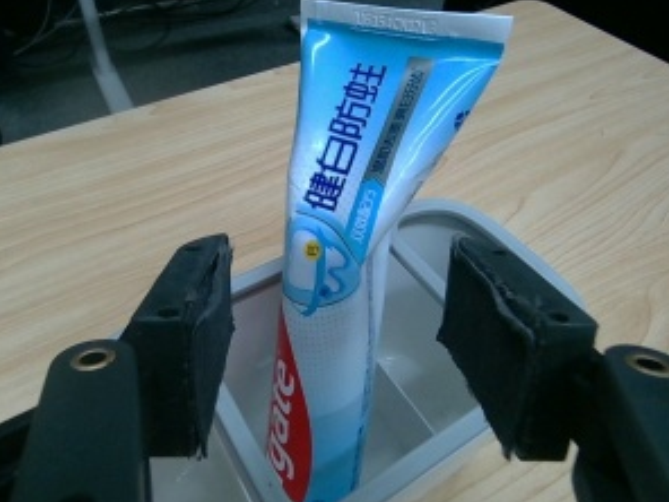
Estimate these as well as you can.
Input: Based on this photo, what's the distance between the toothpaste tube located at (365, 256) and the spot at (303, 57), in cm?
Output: ~6.1 cm
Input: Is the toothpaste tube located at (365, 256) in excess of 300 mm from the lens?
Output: No.
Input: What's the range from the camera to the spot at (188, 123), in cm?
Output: Estimated at 38.4 cm.
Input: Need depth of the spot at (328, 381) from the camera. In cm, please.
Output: That's 14.6 cm.
